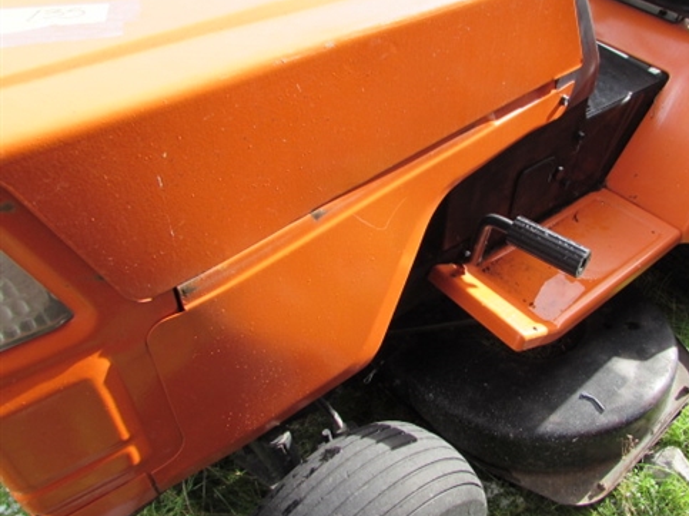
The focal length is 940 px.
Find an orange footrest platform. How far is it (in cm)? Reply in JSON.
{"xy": [551, 290], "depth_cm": 128.4}
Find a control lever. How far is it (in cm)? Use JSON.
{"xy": [534, 243], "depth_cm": 112.4}
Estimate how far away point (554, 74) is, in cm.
116.3
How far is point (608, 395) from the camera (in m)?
1.345
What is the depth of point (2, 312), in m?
0.829
